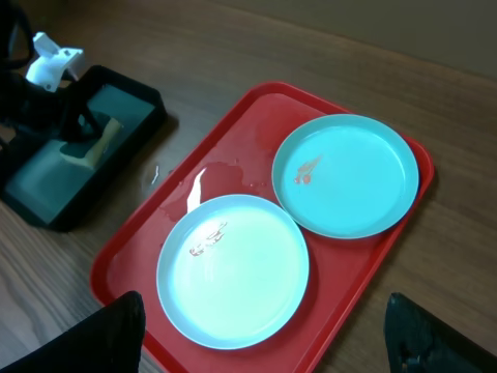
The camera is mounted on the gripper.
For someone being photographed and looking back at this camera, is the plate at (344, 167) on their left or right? Left
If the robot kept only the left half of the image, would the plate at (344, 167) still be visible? No
